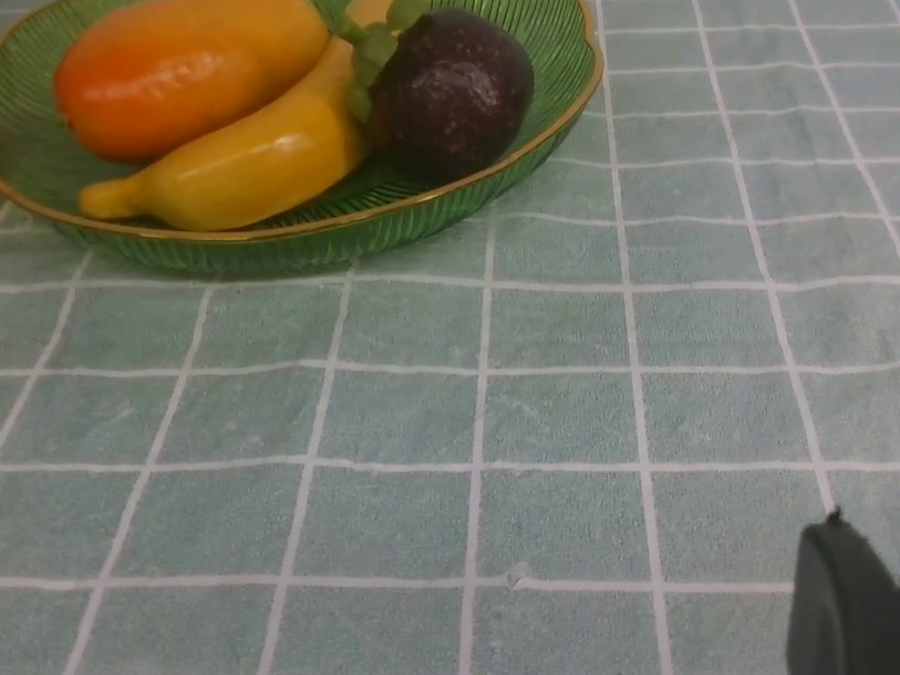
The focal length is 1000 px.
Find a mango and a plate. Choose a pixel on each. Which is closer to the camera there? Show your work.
Mango: at (187, 62), depth ≈ 36.6 cm
Plate: at (280, 243), depth ≈ 32.1 cm
Compare the depths: 32.1 < 36.6
Closer: plate
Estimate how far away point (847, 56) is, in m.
0.462
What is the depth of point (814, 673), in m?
0.091
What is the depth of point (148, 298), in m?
0.349
